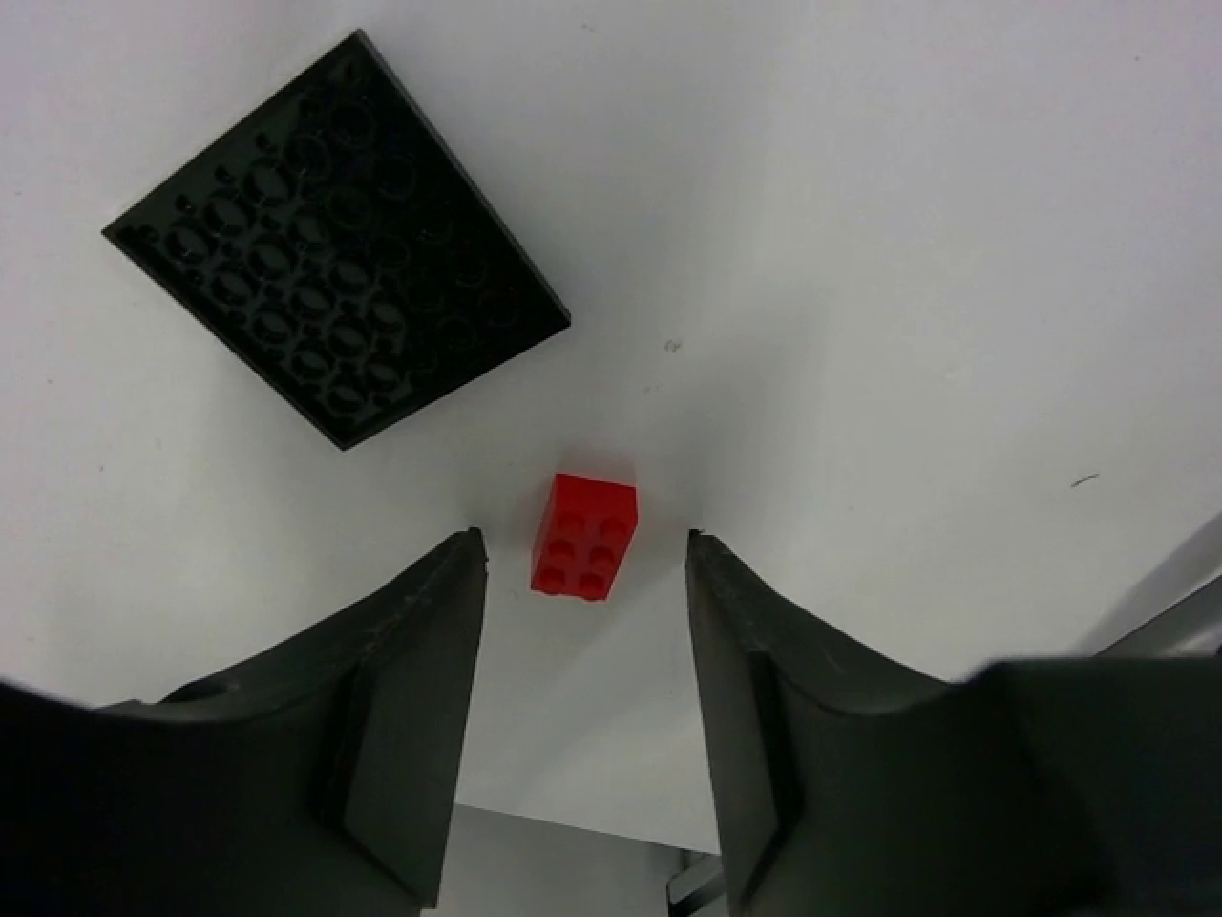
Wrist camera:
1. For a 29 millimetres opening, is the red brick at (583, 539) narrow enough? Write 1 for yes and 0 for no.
1
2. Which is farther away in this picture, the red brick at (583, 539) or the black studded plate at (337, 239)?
The more distant is the red brick.
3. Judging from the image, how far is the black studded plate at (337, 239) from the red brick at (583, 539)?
Around 67 millimetres, point to point.
